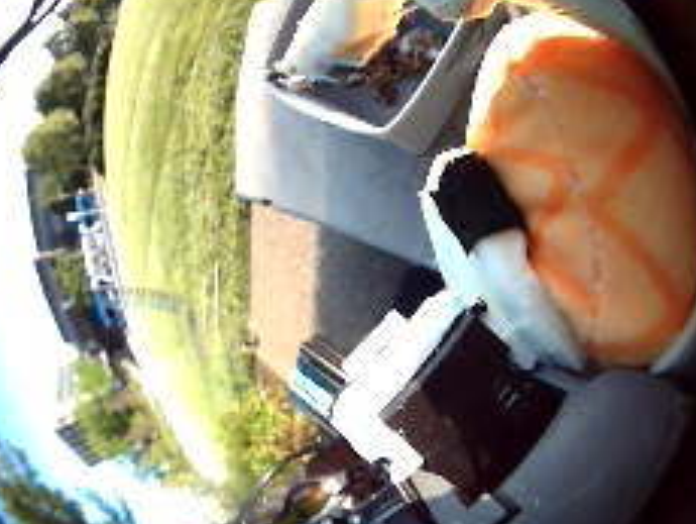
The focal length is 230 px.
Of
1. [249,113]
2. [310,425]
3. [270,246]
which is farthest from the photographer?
[310,425]

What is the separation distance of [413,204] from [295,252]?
100.8cm

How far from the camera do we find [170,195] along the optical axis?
2091mm

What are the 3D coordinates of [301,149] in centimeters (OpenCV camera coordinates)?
(-9.5, -24.8, 47.0)

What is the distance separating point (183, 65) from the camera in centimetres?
138.0

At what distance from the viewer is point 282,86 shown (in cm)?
29.0

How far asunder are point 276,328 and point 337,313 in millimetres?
614

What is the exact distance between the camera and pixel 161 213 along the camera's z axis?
2.380m

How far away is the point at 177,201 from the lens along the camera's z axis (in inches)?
79.80

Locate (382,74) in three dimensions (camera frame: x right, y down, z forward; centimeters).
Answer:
(6.7, -28.1, 29.1)

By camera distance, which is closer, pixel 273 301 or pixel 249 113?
pixel 249 113

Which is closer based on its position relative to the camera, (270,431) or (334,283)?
(334,283)

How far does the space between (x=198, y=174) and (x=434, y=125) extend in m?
2.015

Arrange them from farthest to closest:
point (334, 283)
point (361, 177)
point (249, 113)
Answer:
1. point (334, 283)
2. point (249, 113)
3. point (361, 177)

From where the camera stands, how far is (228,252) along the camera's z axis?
5.427 feet

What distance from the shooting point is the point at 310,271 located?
1.286m

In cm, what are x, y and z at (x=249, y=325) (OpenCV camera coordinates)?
(-83.1, 55.9, 182.3)

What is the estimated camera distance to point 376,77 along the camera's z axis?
29.9cm

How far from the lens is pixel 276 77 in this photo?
0.897 feet

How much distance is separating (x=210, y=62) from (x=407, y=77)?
1890 millimetres

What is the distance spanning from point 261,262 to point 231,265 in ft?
1.252

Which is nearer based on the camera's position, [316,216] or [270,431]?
[316,216]

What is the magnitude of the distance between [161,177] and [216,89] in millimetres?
1644
